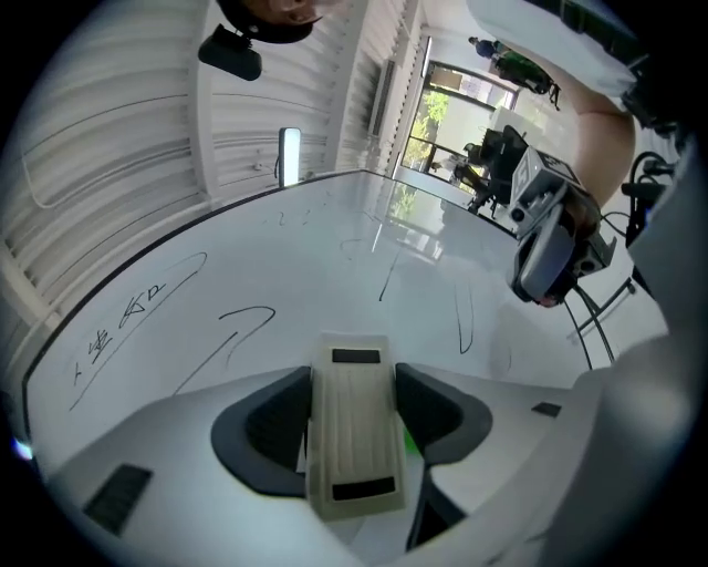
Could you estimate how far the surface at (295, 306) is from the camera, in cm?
16cm.
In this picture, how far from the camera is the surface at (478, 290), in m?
0.24m.
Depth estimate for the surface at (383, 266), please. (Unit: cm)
23cm.
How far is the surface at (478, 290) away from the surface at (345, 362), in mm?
258mm.
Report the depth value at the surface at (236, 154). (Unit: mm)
1026mm.
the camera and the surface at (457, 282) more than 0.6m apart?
No.
